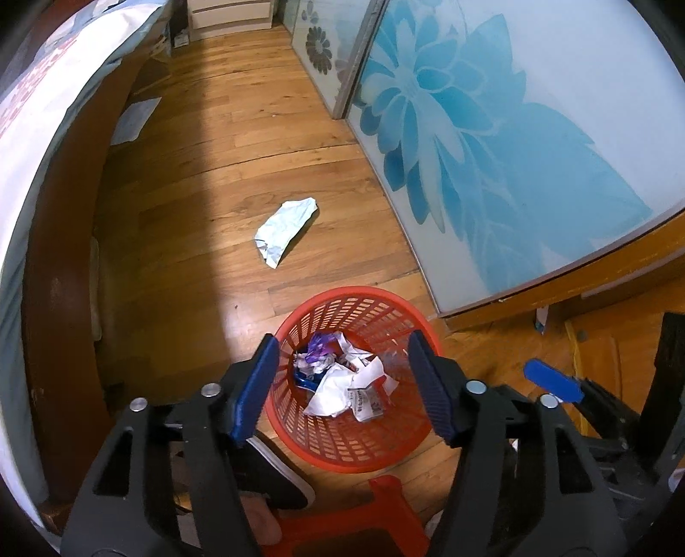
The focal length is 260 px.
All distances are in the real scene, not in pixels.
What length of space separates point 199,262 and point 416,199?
55.1cm

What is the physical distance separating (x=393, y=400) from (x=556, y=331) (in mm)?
793

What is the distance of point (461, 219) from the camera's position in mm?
498

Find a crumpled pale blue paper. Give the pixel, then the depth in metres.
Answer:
[286, 229], 0.616 metres

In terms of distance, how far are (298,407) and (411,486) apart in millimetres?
394

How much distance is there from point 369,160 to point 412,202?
234 mm

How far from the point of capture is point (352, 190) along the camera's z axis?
727mm

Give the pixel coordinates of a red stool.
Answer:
[364, 526]

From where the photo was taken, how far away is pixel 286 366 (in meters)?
0.493

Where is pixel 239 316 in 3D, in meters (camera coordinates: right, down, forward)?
(-0.232, 0.092, 0.555)

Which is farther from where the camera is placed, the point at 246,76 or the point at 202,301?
the point at 246,76

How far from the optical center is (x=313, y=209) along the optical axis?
0.642 meters

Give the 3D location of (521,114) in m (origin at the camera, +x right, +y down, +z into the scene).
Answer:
(0.276, -0.249, 0.281)

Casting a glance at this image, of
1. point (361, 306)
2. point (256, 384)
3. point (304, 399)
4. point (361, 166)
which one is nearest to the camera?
point (256, 384)

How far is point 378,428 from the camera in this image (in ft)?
1.376

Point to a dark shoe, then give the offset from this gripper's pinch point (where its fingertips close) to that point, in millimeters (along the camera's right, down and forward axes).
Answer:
[275, 479], offset (-135, 371, 266)

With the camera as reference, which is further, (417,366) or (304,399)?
(304,399)

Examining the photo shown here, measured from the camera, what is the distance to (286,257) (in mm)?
622

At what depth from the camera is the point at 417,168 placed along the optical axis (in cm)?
57.5

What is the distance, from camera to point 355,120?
2.492ft

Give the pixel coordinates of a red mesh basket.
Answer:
(398,445)
